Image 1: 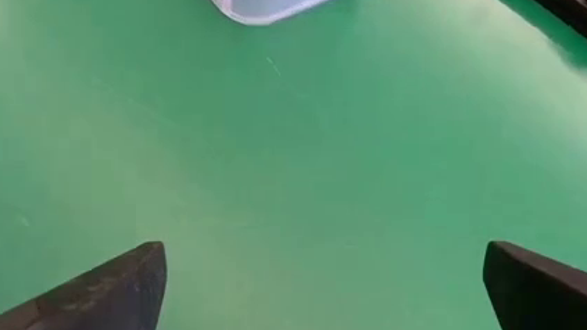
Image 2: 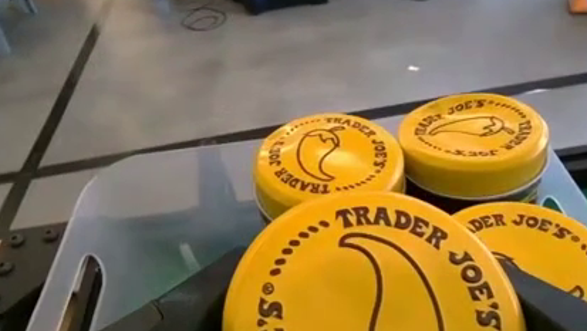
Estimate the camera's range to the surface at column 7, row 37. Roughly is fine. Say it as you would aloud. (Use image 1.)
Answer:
Twenty-six centimetres
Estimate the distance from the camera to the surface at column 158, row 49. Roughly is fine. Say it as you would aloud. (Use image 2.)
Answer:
Two hundred thirty-four centimetres
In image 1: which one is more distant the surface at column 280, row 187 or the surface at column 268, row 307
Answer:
The surface at column 280, row 187
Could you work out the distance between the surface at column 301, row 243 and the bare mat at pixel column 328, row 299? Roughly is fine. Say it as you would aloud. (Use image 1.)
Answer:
Three centimetres
